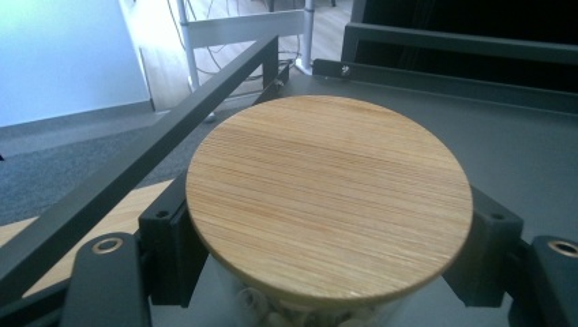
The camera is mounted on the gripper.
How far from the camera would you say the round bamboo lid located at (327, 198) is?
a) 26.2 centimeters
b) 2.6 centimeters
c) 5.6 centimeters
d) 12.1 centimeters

c

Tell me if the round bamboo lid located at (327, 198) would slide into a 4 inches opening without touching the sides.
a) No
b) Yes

b

